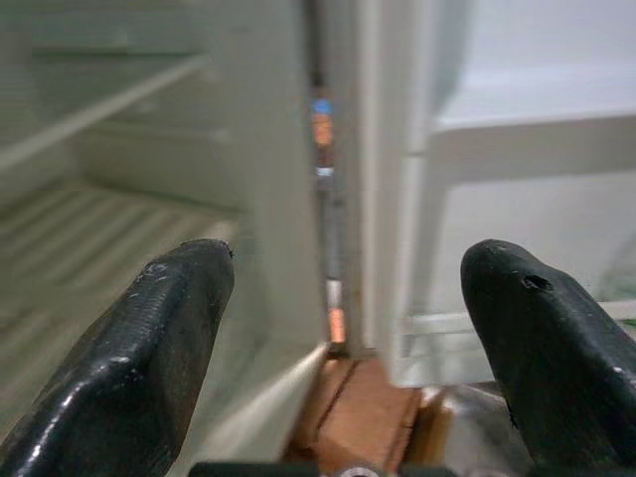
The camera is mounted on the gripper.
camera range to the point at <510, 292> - 80 mm
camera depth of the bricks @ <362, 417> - 572 mm
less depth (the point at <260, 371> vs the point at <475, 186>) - the point at <475, 186>
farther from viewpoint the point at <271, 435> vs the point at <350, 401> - the point at <350, 401>
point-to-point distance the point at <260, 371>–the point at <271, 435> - 94 mm
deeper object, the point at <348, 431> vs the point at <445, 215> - the point at <348, 431>
